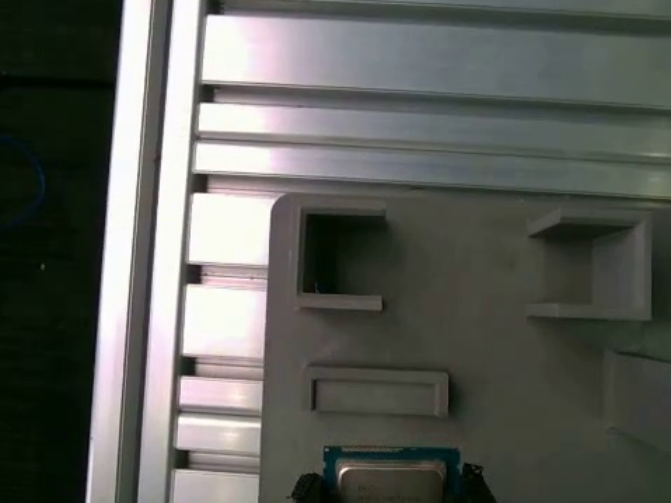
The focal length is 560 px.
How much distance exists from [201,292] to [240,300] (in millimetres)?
18

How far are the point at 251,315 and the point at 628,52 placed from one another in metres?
0.202

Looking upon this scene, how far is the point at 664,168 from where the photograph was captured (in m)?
0.236

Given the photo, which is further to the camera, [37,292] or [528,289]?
[37,292]

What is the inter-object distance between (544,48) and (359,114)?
8.7 cm

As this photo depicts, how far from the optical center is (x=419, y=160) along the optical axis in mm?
243

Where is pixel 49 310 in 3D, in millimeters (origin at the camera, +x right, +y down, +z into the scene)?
(-573, 119, 1126)

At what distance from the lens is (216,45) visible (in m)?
0.252

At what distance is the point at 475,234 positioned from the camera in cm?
23.2

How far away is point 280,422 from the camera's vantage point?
22.9 centimetres

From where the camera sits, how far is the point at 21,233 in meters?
1.144

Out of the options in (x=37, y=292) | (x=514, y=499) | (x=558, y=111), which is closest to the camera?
(x=514, y=499)

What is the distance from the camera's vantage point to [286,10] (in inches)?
10.08

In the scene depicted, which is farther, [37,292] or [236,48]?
[37,292]

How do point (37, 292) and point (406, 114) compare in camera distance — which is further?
point (37, 292)

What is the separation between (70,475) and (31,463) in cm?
8.4

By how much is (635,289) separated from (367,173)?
11.6cm

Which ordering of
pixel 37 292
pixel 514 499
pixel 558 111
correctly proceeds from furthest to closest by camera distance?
pixel 37 292 > pixel 558 111 > pixel 514 499

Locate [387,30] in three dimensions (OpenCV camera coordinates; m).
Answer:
(0.023, -0.098, 0.248)

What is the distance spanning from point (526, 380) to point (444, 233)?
70 mm

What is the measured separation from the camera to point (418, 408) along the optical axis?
0.714 feet

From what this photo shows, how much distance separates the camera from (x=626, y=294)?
0.197 metres

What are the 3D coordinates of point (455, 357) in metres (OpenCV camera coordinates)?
(0.050, 0.044, 0.228)
